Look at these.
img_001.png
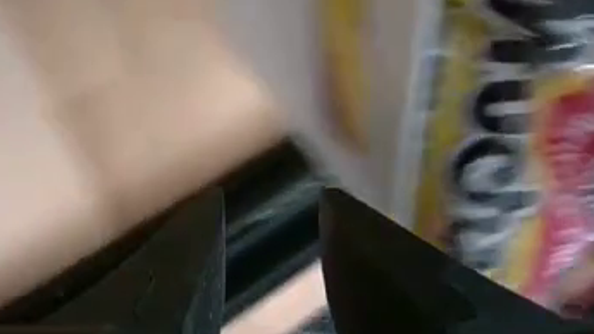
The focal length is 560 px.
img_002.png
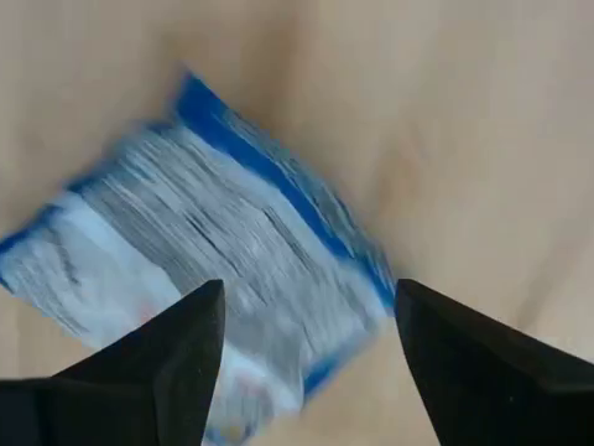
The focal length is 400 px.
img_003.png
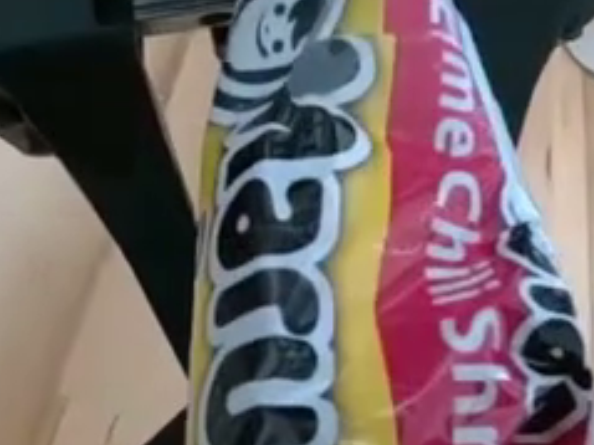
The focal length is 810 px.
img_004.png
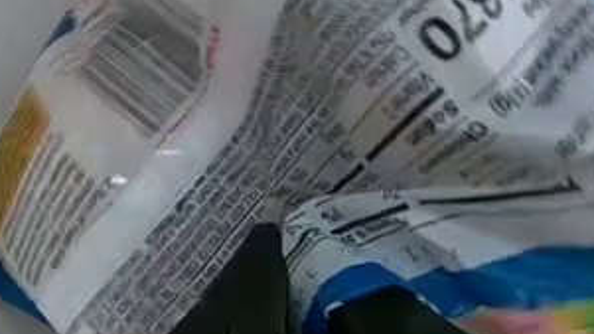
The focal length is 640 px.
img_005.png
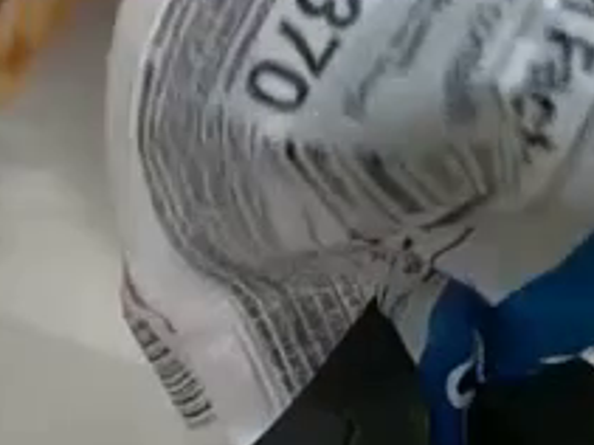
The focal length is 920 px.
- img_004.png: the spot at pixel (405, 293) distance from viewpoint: 8 cm
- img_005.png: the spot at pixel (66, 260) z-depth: 16 cm
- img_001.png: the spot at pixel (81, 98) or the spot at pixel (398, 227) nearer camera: the spot at pixel (398, 227)
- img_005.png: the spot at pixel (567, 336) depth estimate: 8 cm
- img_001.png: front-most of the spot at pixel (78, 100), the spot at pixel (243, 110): the spot at pixel (78, 100)
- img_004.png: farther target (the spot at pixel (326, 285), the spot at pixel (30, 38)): the spot at pixel (30, 38)
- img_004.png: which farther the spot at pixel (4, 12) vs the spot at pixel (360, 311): the spot at pixel (4, 12)
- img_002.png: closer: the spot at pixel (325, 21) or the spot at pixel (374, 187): the spot at pixel (325, 21)
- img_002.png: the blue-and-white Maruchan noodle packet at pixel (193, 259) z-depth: 15 cm
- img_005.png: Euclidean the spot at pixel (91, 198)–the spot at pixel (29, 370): 3 cm
